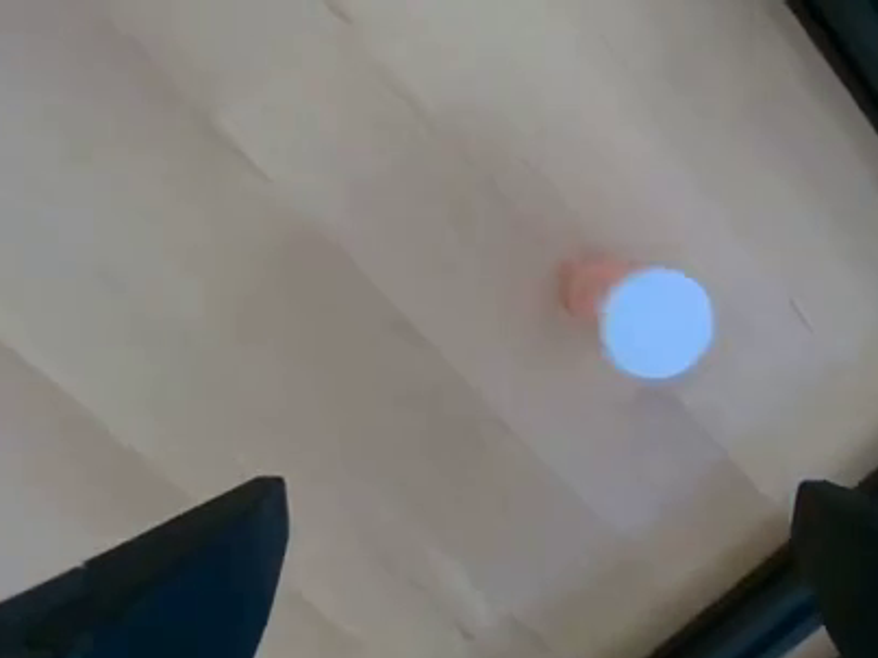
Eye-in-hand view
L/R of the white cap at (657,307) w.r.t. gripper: Right.
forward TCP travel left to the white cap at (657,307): 7 cm.
